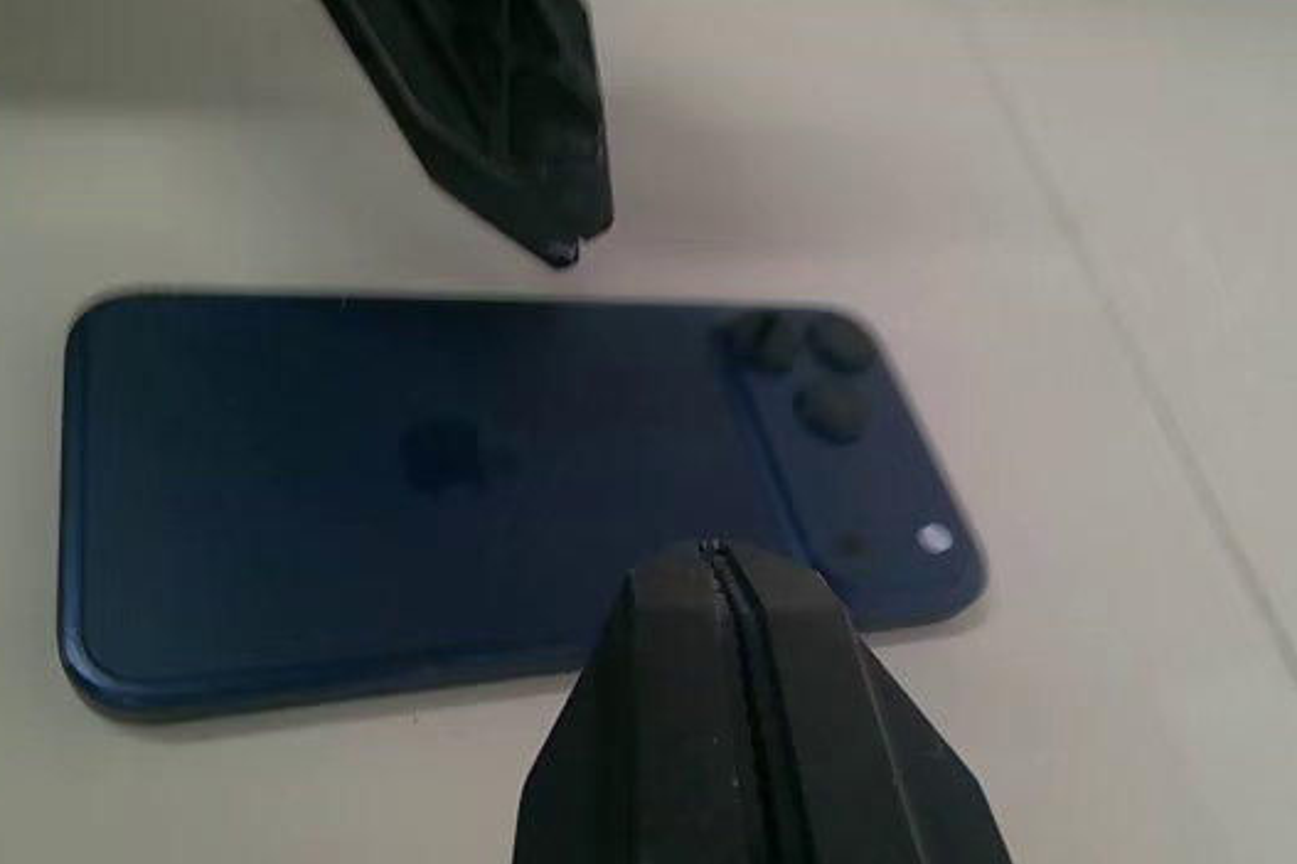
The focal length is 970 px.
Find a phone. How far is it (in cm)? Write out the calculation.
Pixel: (490, 473)
Endpoints: (62, 507), (956, 507)
Size in the image = 956 - 62 = 894 px
Actual size: about 16.3 cm
Depth = focal length * actual size / size in the image = 970 * 16.3 / 894 = 17.7 cm
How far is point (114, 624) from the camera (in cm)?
13.8
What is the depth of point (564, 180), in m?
0.161
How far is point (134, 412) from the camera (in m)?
0.156
